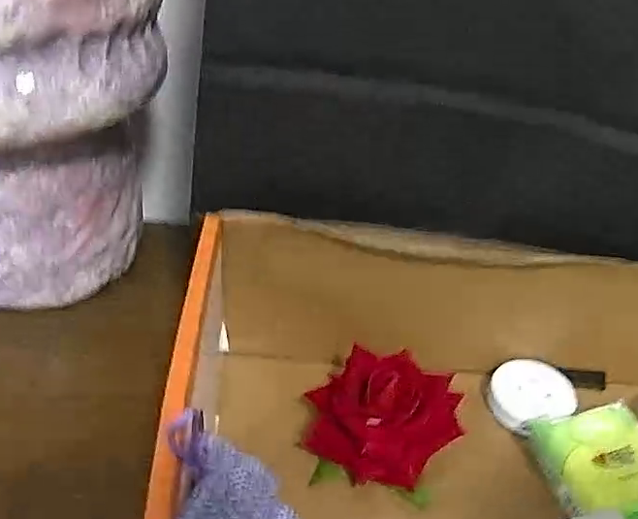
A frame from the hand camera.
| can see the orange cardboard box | Yes |
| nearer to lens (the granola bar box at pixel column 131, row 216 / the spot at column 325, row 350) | Not found |
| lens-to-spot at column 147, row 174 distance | 38.5 centimeters |
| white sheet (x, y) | No white sheet in this image |
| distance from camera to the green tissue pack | 26.3 centimeters |
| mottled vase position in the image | column 27, row 95 |
